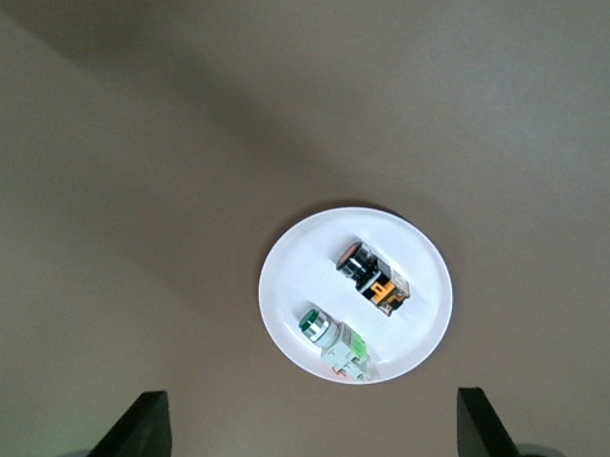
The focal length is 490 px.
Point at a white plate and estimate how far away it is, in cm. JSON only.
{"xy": [301, 278], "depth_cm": 47.7}
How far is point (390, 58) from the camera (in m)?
0.42
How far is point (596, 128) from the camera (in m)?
0.42
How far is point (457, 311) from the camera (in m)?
0.48
